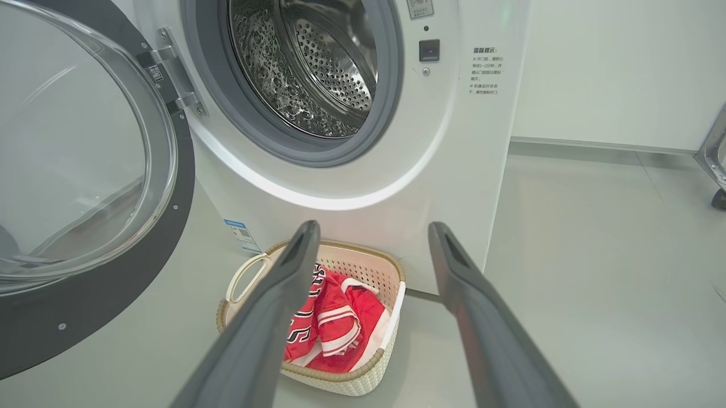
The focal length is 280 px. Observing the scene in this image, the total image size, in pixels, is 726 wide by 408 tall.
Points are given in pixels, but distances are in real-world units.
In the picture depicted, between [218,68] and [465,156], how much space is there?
0.393 meters

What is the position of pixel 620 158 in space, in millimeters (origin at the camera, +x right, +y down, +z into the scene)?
(783, -210, 801)

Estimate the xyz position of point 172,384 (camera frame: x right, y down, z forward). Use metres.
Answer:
(-0.347, 0.289, 0.500)

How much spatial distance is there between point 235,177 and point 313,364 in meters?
0.347

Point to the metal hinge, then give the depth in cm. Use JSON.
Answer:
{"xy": [172, 73], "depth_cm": 40.1}

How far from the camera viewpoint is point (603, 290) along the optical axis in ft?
1.672

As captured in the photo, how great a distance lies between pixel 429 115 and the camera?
33.0 centimetres

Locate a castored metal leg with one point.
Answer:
[714,155]

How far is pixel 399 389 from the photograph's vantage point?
44.2 centimetres

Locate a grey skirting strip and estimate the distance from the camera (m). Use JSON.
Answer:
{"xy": [572, 143], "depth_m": 0.791}

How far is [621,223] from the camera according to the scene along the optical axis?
620 mm

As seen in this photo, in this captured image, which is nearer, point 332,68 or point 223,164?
point 223,164

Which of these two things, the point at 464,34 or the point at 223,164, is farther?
the point at 223,164

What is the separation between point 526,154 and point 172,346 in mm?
1096

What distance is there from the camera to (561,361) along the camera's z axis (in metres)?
0.432

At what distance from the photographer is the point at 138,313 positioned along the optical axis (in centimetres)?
64.2

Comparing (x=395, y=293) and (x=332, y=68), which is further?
(x=332, y=68)

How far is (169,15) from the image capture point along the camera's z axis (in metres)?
0.366

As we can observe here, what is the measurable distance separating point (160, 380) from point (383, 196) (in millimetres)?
540

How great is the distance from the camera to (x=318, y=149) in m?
0.433
